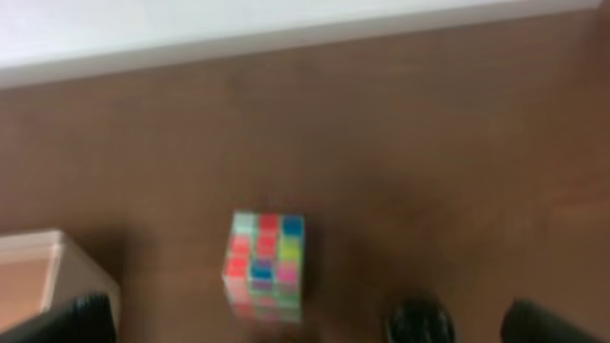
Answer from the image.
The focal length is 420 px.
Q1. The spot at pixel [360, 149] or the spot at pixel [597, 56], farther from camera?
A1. the spot at pixel [597, 56]

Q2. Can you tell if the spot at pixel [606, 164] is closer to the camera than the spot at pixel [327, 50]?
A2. yep

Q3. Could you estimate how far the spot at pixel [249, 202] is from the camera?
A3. approximately 40.1 cm

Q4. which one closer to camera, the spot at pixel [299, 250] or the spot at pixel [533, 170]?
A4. the spot at pixel [299, 250]

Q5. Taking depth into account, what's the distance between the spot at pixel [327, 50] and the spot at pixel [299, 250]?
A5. approximately 31.5 cm

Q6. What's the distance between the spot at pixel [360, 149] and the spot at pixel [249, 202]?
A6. approximately 12.9 cm

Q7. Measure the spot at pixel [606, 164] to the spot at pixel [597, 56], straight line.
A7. approximately 17.9 cm

